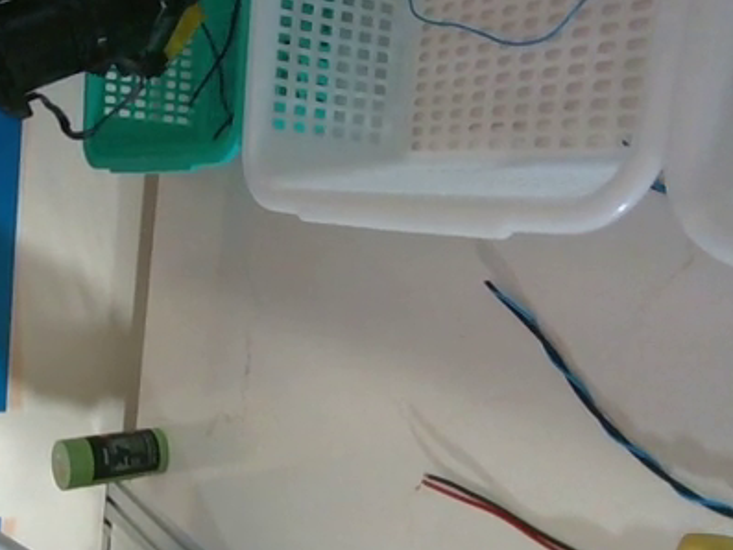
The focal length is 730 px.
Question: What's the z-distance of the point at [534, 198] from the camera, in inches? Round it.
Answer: 12 in

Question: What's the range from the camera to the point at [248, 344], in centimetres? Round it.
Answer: 63 cm

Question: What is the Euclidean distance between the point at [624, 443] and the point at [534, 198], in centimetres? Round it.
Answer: 15 cm

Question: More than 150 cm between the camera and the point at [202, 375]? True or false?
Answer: false

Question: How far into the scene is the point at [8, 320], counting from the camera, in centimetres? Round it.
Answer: 73 cm

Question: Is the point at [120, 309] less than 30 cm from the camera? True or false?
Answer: false

